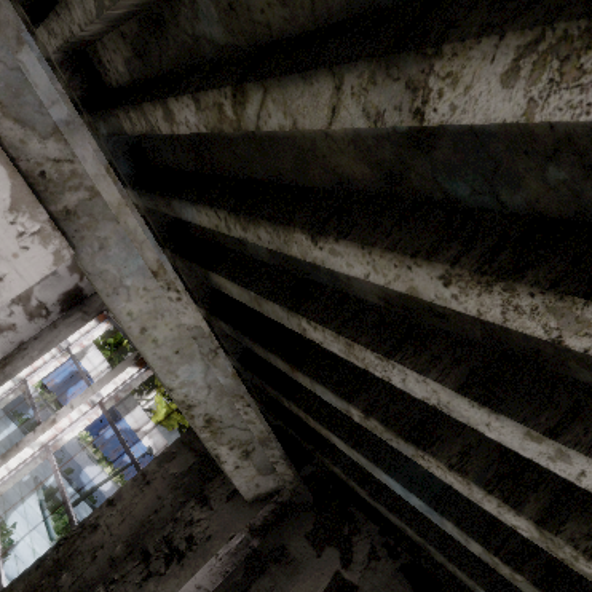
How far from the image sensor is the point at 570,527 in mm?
1792

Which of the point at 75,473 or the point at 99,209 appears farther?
the point at 75,473

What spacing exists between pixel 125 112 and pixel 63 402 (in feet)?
101

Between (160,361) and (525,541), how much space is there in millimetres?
2031

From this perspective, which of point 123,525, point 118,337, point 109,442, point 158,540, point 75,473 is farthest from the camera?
point 118,337

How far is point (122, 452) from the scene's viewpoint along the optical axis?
32.7 metres

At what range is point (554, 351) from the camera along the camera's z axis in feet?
4.88

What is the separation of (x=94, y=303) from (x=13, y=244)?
6.43 m

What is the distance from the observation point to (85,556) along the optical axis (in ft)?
14.5

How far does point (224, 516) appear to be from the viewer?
155 inches

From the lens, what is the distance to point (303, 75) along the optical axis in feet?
3.92

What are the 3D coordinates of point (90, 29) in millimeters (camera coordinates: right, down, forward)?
(-924, -1194, 2064)

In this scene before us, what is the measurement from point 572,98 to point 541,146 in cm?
30

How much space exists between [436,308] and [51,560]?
174 inches

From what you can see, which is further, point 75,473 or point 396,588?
point 75,473

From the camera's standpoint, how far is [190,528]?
3961mm

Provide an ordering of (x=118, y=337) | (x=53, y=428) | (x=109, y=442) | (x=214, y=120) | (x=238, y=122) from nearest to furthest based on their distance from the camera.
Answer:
(x=238, y=122) → (x=214, y=120) → (x=53, y=428) → (x=109, y=442) → (x=118, y=337)

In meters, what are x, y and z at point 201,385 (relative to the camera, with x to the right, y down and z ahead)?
(-0.64, 0.56, 3.33)

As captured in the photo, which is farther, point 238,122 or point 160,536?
point 160,536

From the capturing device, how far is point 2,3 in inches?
79.0

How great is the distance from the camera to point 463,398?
1.66 meters

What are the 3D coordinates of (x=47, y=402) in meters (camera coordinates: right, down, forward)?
(-13.33, 5.59, 26.20)

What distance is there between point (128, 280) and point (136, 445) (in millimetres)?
33164
